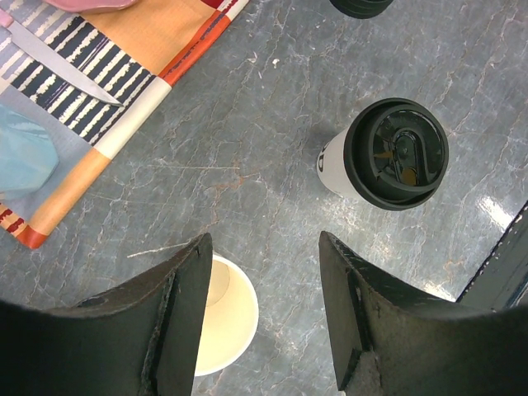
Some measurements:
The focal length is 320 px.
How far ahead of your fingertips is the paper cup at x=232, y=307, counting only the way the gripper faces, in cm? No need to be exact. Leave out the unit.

3

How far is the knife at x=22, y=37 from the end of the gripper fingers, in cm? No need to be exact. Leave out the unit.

32

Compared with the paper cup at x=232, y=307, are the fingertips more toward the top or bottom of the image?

top

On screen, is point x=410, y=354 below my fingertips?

yes

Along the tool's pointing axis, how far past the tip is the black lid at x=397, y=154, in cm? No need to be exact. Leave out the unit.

10

